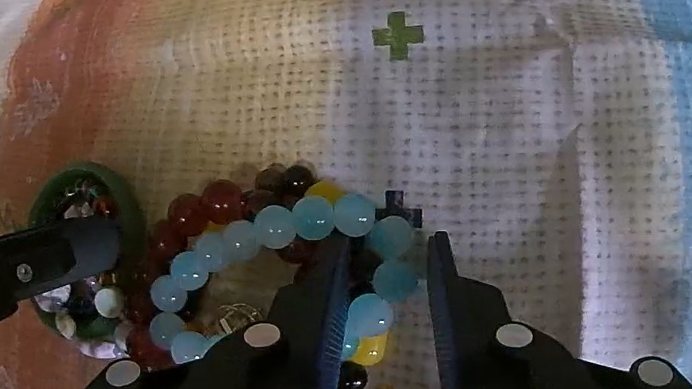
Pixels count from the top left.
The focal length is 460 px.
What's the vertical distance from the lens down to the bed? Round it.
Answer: It's 13 centimeters up.
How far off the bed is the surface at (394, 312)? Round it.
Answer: It's 0 centimeters up.
